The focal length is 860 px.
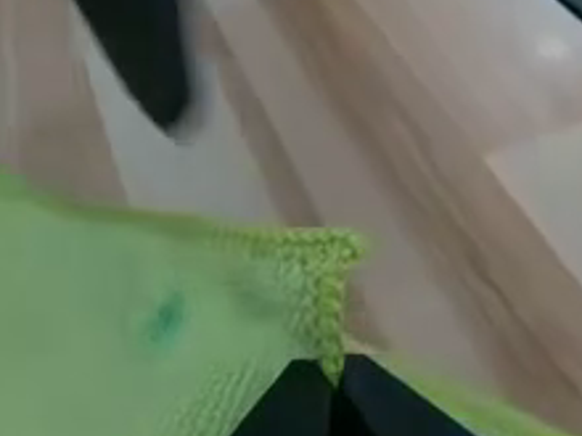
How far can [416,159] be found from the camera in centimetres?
22.2

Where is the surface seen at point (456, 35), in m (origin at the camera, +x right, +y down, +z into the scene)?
(0.049, -0.054, 0.260)

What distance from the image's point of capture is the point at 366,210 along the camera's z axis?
0.21 meters

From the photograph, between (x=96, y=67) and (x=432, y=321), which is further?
(x=96, y=67)

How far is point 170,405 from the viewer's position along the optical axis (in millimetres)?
172

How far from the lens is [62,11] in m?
0.29

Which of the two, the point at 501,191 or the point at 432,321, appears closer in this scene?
the point at 432,321

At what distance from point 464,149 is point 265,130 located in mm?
53

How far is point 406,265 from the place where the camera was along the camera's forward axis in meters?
0.20

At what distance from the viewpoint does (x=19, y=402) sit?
17.8cm

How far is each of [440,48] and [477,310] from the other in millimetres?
99

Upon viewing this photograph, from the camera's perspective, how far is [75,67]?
26.6 cm

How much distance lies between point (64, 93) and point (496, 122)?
0.411 ft

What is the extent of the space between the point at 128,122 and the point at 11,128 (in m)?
0.04

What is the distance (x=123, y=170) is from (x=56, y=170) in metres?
0.02

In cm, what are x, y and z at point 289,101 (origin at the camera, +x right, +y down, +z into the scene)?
(-0.1, -3.3, 24.3)

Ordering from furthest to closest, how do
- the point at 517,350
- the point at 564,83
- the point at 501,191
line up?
the point at 564,83
the point at 501,191
the point at 517,350

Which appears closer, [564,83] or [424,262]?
[424,262]

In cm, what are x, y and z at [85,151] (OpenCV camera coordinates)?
(-5.7, -1.8, 23.5)

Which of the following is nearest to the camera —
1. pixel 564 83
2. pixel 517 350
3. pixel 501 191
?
pixel 517 350

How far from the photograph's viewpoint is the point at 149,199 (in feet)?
0.72

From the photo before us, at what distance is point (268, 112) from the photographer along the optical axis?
0.790 ft

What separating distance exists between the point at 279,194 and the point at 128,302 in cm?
4.8
